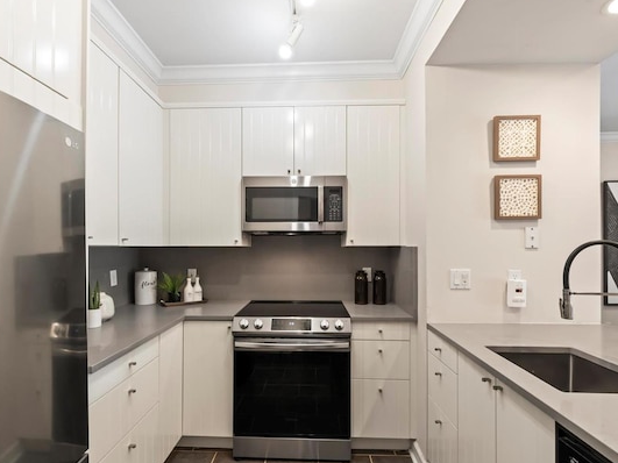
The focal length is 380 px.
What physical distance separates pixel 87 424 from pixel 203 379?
124 cm

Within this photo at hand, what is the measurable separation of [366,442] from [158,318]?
155 cm

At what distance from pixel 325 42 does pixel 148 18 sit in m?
1.07

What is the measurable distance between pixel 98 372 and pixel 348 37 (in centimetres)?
228

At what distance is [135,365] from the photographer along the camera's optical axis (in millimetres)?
1777

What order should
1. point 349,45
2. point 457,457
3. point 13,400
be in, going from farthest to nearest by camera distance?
point 349,45 → point 457,457 → point 13,400

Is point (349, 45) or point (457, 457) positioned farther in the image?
point (349, 45)

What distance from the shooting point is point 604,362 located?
1.45 m

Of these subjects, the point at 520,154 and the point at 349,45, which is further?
the point at 349,45

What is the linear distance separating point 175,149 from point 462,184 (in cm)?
198

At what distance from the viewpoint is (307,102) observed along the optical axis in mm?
2717

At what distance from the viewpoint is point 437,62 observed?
6.96 feet

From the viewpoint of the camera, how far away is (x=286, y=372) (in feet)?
7.70

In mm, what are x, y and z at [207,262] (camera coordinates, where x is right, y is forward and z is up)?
(-830, 3087, -252)

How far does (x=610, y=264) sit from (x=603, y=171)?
3.27ft

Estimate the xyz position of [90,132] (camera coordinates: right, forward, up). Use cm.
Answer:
(-105, 179, 48)

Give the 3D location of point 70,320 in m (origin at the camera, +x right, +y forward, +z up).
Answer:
(-0.72, 1.12, -0.27)

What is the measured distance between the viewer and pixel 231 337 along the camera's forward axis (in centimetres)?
243

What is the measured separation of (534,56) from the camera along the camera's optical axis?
2.05 meters

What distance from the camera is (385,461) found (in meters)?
2.38

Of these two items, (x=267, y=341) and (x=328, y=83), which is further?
(x=328, y=83)

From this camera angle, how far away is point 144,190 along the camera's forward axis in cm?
244

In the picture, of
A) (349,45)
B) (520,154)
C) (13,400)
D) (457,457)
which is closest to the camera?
(13,400)
